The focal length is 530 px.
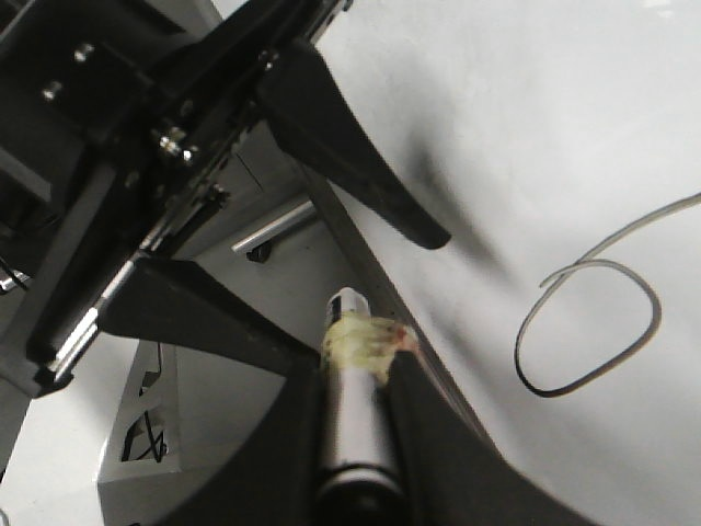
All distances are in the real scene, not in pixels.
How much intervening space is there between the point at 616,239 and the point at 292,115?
12.3 cm

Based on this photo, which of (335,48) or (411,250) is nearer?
(411,250)

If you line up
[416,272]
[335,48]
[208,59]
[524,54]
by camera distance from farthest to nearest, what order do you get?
[335,48] > [416,272] > [524,54] > [208,59]

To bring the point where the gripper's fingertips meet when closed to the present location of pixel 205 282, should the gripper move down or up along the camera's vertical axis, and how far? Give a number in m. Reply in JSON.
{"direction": "up", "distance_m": 0.022}

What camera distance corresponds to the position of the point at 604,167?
0.645ft

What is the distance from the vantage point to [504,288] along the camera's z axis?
0.789 ft

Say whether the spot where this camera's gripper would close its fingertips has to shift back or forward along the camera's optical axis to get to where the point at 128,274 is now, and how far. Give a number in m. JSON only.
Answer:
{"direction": "forward", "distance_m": 0.044}

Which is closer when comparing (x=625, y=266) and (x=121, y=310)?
(x=121, y=310)

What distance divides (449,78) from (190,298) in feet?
0.543

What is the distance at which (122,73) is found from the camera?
0.139 meters

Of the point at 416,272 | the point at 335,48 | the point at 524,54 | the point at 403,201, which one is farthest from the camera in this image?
the point at 335,48

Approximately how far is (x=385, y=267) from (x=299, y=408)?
0.750 feet

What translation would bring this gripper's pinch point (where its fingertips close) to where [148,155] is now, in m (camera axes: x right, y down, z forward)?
(-0.057, -0.058, 0.031)

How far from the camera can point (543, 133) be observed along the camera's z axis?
0.217 m

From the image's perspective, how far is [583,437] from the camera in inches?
8.37

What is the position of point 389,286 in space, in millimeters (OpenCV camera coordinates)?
(20, 20, 311)

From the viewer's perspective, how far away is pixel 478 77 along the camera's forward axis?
0.244m

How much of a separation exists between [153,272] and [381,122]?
0.184 metres

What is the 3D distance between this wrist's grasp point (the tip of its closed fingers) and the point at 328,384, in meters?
0.014

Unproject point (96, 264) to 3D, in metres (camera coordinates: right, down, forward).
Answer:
(-0.076, 0.004, 0.159)

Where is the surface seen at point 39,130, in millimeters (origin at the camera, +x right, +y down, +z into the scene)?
(-83, -32, 143)

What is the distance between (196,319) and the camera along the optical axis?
0.173 m

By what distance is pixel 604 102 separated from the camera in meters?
0.195

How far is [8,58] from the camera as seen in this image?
14.2 cm

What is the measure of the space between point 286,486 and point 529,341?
7.20 inches

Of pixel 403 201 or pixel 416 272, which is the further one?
pixel 416 272

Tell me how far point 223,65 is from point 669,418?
183 mm
